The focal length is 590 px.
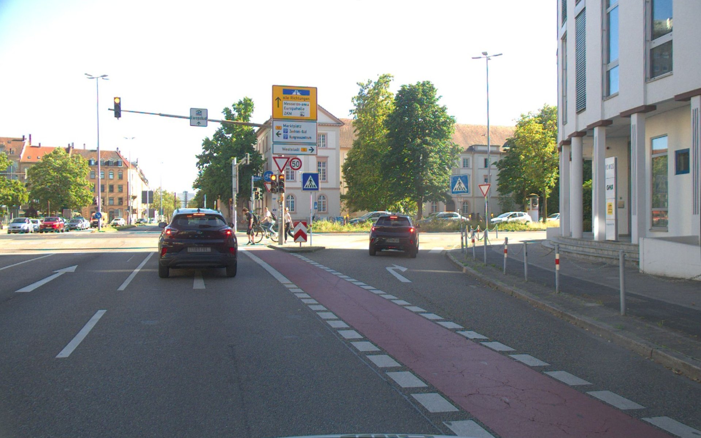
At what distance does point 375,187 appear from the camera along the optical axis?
256 ft

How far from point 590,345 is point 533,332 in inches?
34.9

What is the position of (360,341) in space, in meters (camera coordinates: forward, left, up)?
(7.12, -0.06, -1.46)

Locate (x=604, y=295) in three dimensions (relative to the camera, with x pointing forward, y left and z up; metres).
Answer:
(10.72, -4.50, -1.38)

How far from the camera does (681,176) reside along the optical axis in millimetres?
16652

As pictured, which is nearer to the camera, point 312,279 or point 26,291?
point 26,291

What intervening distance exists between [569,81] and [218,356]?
19058 millimetres

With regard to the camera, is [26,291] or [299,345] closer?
[299,345]

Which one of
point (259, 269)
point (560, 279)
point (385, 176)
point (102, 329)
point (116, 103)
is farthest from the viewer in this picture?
point (385, 176)

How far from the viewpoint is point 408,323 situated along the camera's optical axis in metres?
8.47

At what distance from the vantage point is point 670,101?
51.6 feet

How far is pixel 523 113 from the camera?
50.6m

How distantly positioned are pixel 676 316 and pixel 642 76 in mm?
9504

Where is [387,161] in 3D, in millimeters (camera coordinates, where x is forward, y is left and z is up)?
(68141, -3643, 5921)

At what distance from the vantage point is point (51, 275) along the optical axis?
13566 mm

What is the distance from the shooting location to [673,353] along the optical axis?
21.2 feet

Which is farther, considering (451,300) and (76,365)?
(451,300)

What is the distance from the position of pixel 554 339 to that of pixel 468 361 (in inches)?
73.4

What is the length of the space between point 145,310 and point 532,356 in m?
5.83

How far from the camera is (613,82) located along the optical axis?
716 inches

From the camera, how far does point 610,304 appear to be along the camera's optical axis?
9.65 m

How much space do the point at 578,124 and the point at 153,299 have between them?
1601 cm

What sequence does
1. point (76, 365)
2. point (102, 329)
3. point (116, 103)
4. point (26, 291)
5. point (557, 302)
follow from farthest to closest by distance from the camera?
point (116, 103) > point (26, 291) > point (557, 302) > point (102, 329) > point (76, 365)
